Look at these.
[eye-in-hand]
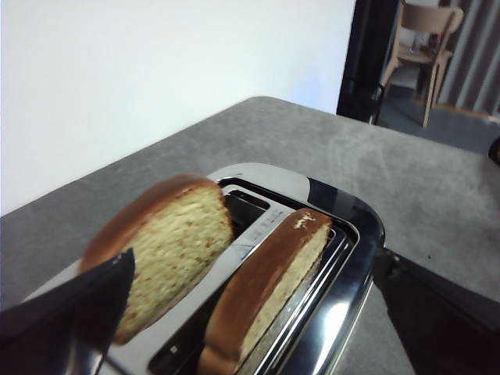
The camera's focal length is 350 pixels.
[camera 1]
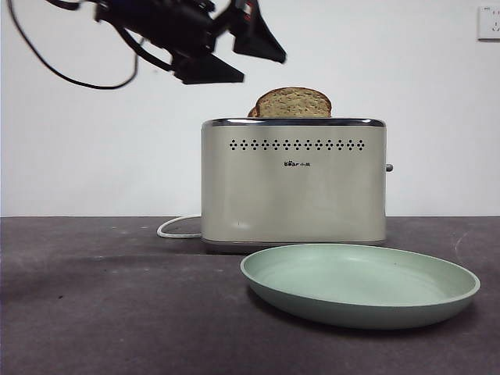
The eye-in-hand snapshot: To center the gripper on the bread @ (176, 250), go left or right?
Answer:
Left
